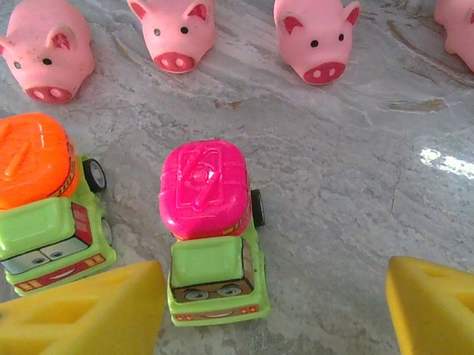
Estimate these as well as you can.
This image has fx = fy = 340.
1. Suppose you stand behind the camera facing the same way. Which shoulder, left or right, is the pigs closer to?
Right.
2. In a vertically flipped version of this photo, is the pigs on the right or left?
Right.
